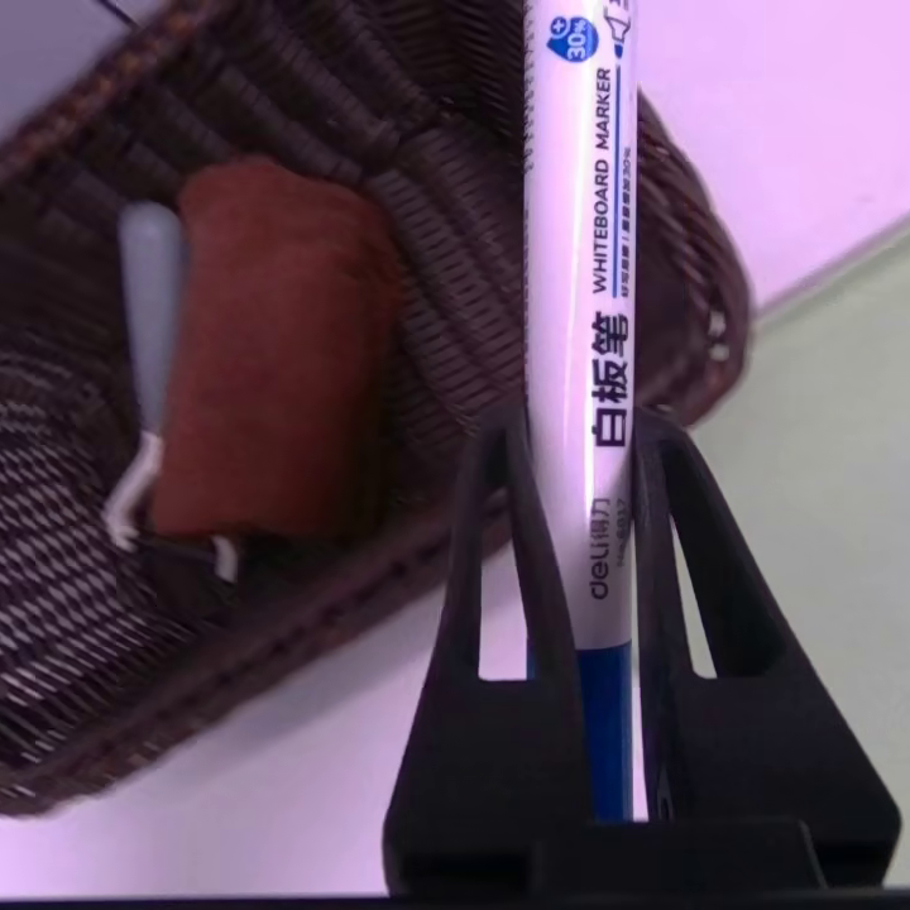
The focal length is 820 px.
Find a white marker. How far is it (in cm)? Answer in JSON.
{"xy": [579, 252], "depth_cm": 11.3}
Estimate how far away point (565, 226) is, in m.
0.113
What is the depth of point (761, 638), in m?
0.090
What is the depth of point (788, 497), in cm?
29.5
